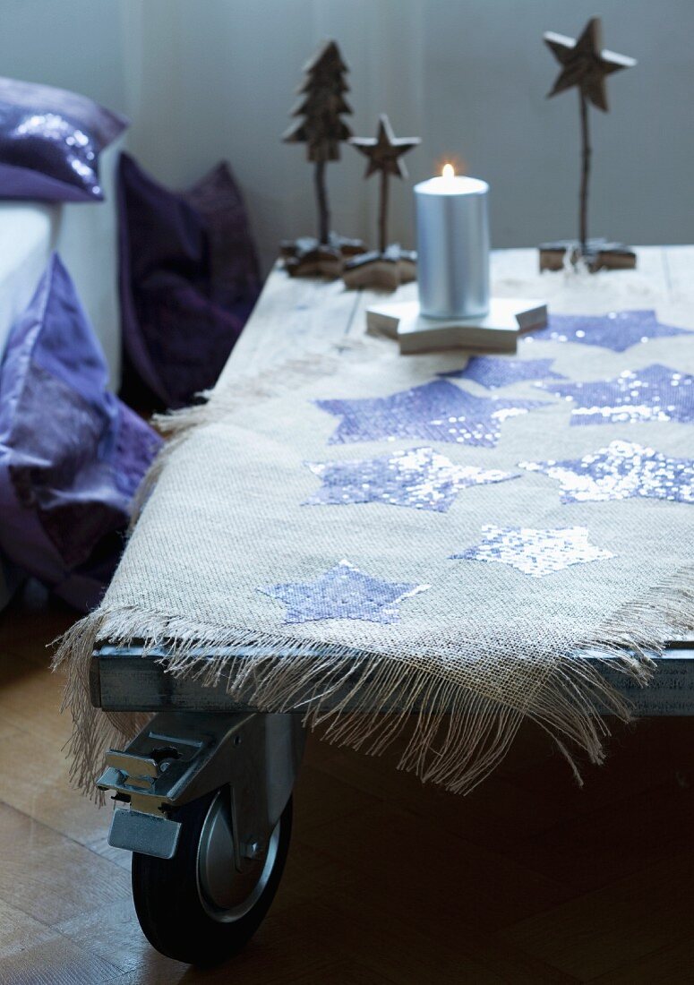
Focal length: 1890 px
If I'm looking through this camera, how far away is the purple satin cushion seen at (184, 279)? (in cm) Roughly is fine. Spell it out.

Three hundred nine centimetres

